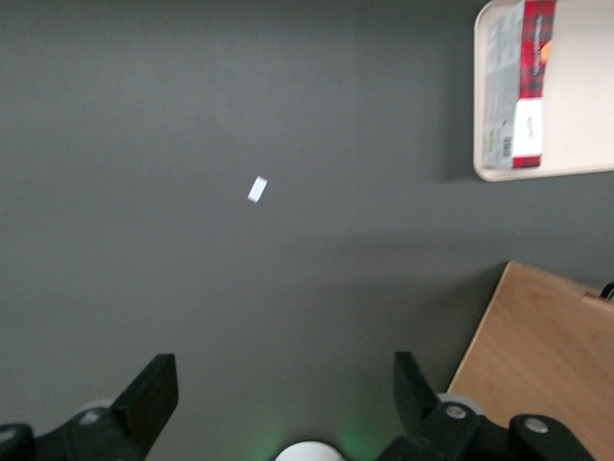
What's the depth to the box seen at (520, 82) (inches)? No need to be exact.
~19 in

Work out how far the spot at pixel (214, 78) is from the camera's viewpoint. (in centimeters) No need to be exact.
~57 cm

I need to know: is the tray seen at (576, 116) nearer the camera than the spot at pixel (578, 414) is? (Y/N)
N

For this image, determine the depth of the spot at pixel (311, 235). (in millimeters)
~636 mm

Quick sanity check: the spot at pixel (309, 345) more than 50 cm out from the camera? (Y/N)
Y

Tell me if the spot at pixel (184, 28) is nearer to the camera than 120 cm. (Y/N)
Y

